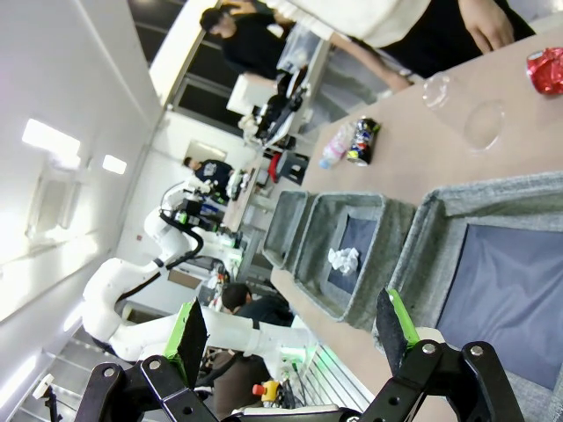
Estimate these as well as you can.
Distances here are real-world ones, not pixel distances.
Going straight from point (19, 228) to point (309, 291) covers 258.0 centimeters.
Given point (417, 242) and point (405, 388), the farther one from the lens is point (417, 242).
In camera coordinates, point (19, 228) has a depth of 203.1 centimeters.
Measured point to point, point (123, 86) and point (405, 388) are 419.5 centimeters apart.
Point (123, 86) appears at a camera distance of 338.9 centimeters.
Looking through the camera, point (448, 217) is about 40.6 centimeters away.
